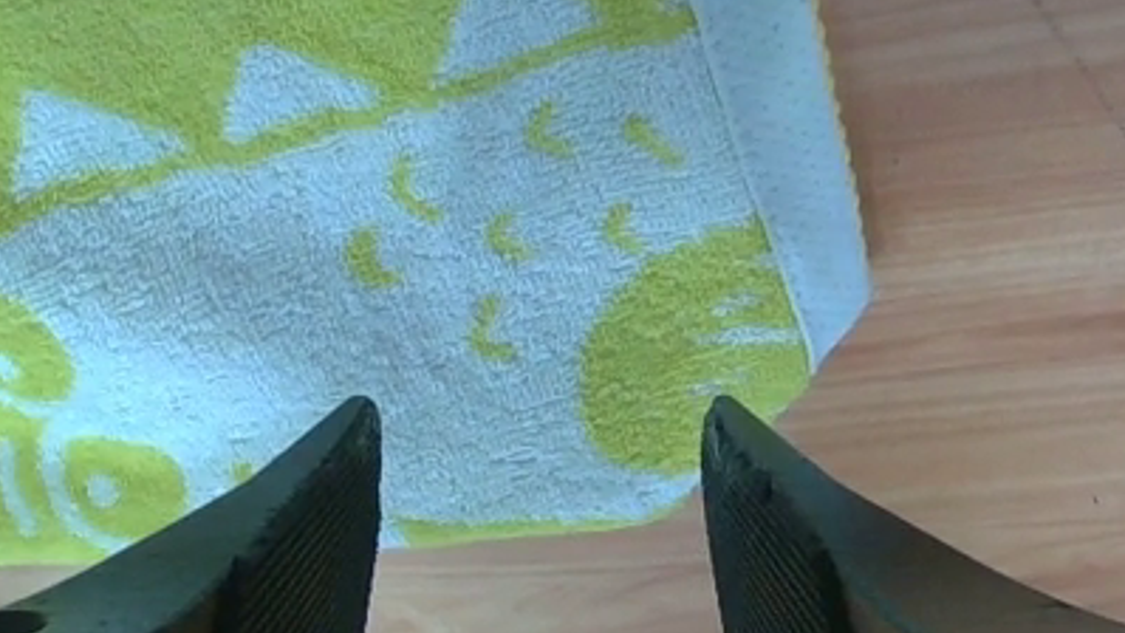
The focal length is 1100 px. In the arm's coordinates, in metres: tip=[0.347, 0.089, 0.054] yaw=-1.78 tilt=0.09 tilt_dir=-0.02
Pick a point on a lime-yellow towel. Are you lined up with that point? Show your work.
Lime-yellow towel: pixel (320, 35)
Going straight down, the gripper lands at: (546, 281)
Offset right in the picture ≈ -0.030 m
Offset up in the picture ≈ 0.040 m
Picture right, in the arm's axes = (cos(yaw), sin(yaw)) = (cos(-1.78), sin(-1.78)) = (-0.208, -0.978)
Picture up, in the arm's axes = (-sin(yaw), cos(yaw)) = (0.978, -0.208)
Move = offset right * picture right + offset up * picture up = -0.030 * (-0.208, -0.978) + 0.040 * (0.978, -0.208) = (0.045, 0.021) m
Target = tip + move = (0.347, 0.089) + (0.045, 0.021) = (0.392, 0.110) m
Length of the move = sqrt(0.045^2 + 0.021^2) = 0.050 m
Lined up (within 0.02 m)? 0.050 >= 0.02, so no
